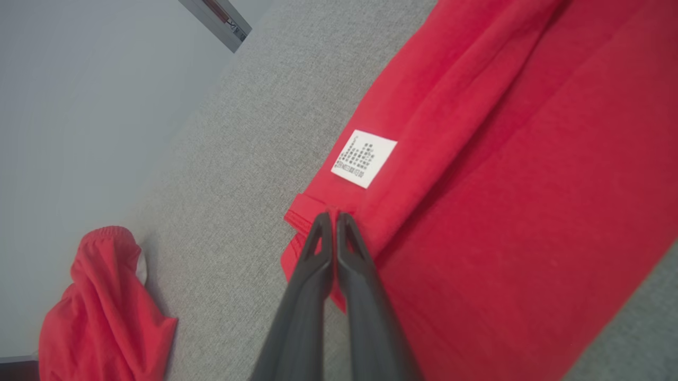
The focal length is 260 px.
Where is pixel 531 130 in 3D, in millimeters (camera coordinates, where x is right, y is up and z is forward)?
(91, 34, 121)

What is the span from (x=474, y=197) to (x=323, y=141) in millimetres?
104

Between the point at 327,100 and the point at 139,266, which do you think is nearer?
the point at 327,100

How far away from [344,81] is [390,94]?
0.214ft

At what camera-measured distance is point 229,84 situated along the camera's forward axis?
0.289 m

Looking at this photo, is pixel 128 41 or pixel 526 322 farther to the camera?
pixel 128 41

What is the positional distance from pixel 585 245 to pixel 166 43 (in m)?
0.644

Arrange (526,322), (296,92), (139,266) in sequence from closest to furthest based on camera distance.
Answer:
(526,322) → (296,92) → (139,266)

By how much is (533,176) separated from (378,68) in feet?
0.392

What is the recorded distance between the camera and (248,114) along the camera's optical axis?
238mm

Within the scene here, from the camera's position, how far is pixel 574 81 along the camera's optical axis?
0.119 meters

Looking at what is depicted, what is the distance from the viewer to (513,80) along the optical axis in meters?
0.128

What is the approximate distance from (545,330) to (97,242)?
0.307 metres

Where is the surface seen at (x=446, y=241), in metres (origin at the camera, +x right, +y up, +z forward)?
(0.051, -0.018, 0.122)

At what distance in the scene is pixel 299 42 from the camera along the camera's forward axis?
236mm

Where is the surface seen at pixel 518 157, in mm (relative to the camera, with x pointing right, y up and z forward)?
(84, 21, 120)

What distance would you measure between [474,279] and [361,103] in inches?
4.35

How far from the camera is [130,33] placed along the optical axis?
0.431 m

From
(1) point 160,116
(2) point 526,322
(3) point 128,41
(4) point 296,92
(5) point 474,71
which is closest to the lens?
(2) point 526,322

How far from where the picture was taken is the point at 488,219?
0.388 ft

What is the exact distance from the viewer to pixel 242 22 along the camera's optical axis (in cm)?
54.0

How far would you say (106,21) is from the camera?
404 millimetres

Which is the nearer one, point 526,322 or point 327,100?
point 526,322
